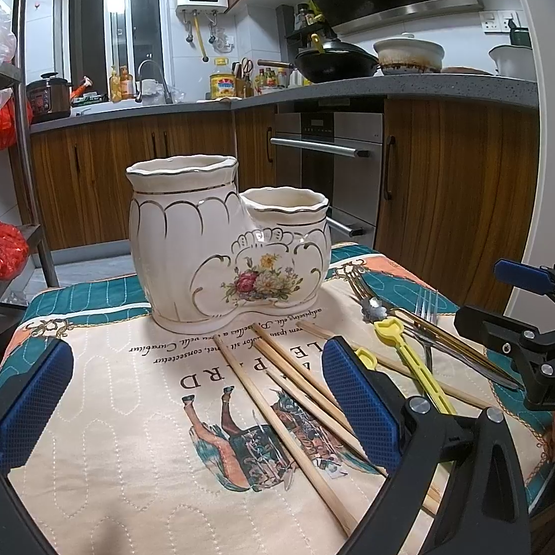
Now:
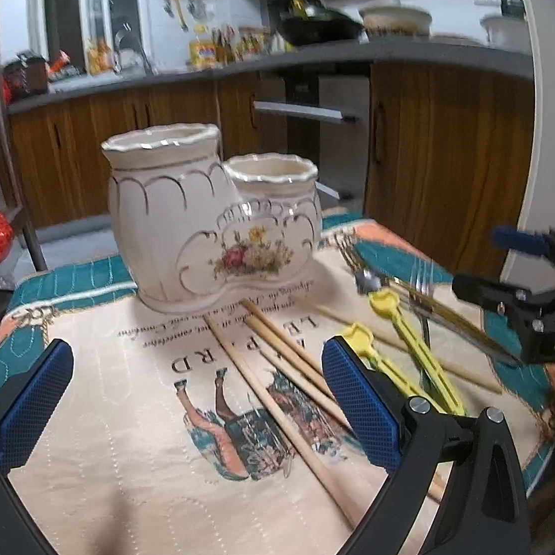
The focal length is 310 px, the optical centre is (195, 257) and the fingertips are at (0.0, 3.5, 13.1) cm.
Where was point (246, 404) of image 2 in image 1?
[251, 420]
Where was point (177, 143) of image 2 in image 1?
[197, 170]
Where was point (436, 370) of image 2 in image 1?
[437, 392]
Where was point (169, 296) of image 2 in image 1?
[181, 317]
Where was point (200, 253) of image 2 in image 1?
[213, 276]
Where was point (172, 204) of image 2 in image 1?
[189, 228]
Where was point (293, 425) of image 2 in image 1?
[295, 441]
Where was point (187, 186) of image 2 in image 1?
[204, 212]
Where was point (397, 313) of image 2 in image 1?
[401, 340]
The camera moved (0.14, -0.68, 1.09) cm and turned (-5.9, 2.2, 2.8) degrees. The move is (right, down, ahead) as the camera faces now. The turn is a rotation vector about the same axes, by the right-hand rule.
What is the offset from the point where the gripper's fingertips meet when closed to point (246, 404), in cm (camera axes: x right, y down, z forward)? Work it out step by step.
Same point in image 1: (251, 420)
Lens distortion: too large to triangulate
Estimated depth ≈ 16.1 cm
Right of the camera ≈ 2.9 cm
Down from the camera ≈ 8.5 cm
Offset = (right, down, depth) - fingertips = (2.9, 8.5, 16.1) - (0.0, 3.5, 13.1) = (2.9, 5.0, 3.0) cm
Is that point where the fingertips would close? no
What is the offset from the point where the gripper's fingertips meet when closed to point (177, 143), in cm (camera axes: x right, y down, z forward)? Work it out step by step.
Same point in image 1: (197, 170)
Lens distortion: small
With the camera's turn undone = (197, 170) rotated by (5.9, -2.2, -2.8) degrees = (180, 135)
Shift in y = 135 - 143 = -8 px, too small to triangulate
Estimated depth ≈ 17.5 cm
Right of the camera ≈ -1.0 cm
Down from the camera ≈ -6.8 cm
Offset = (right, down, depth) - fingertips = (-1.0, -6.8, 17.5) - (0.0, 3.5, 13.1) = (-1.0, -10.3, 4.4) cm
Is that point where the fingertips would close? no
